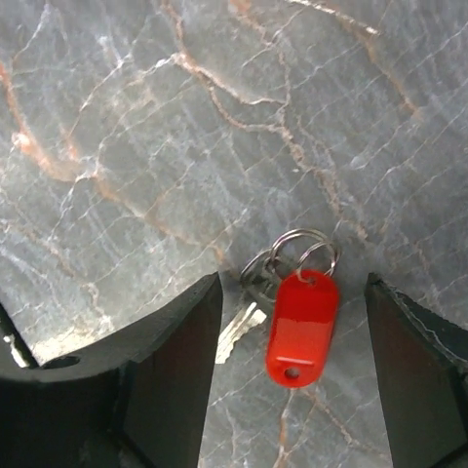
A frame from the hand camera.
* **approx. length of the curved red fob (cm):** 4.4
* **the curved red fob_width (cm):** 2.1
